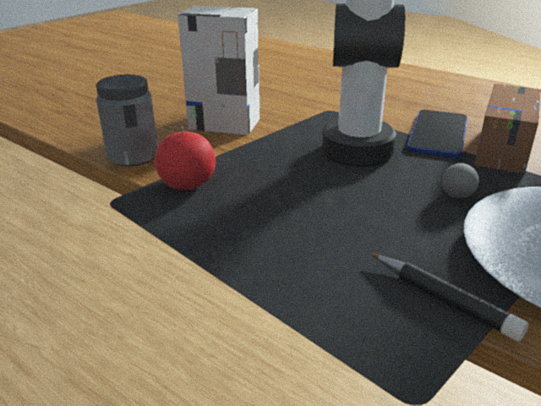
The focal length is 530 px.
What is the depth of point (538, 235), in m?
0.550
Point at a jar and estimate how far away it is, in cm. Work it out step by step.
Position in the image: (127, 119)
Opposite edges: (119, 74), (135, 165)
Apparent size = √((135 - 119)² + (165 - 74)²) = 92 px
Real size ≈ 11.9 cm
Depth = focal length · real size / apparent size = 530 · 11.9 / 92 = 68.6 cm
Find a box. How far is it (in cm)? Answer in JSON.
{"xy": [509, 128], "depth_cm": 65.8}
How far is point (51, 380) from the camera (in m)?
1.289
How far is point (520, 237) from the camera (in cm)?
54.8
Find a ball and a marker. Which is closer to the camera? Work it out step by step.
Ball: pixel (460, 181), depth ≈ 60.0 cm
Marker: pixel (457, 298), depth ≈ 45.1 cm
Compare the depths: 45.1 < 60.0
Closer: marker
